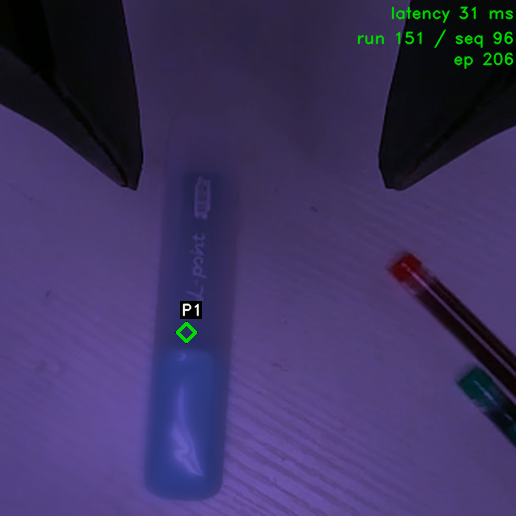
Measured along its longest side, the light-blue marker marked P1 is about 11 cm.
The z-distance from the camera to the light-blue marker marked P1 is 19 cm.
